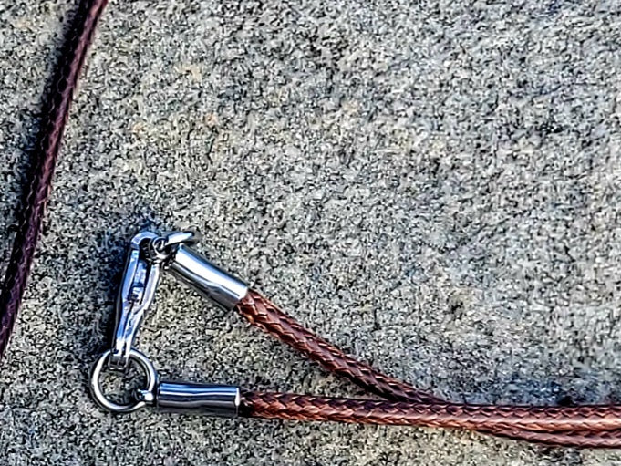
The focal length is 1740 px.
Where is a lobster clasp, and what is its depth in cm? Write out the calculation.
Position in the image: (136, 295)
Endpoints: (117, 369), (151, 230)
Size in the image = √((151 − 117)² + (369 − 230)²) = 143 px
Physical size ≈ 1.2 cm
Depth = focal length × physical size ÷ size in the image = 1740 × 1.2 ÷ 143 = 14.6 cm
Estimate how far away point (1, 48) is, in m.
0.157
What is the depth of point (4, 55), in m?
0.157
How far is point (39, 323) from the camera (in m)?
0.150
